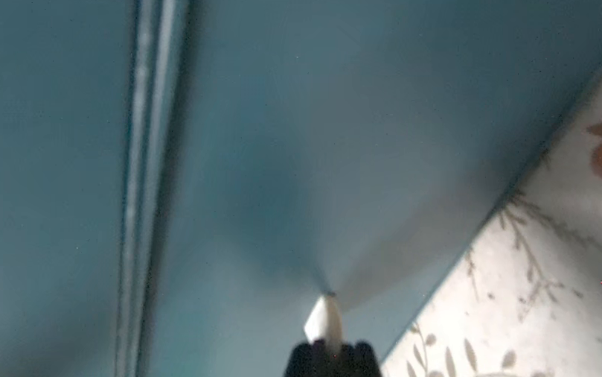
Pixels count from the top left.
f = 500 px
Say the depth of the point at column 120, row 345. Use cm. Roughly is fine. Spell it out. Eight centimetres
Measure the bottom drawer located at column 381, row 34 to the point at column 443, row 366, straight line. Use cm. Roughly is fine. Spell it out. Eleven centimetres
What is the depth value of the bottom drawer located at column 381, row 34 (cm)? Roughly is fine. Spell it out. Five centimetres
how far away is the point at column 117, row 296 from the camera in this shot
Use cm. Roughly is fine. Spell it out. Seven centimetres
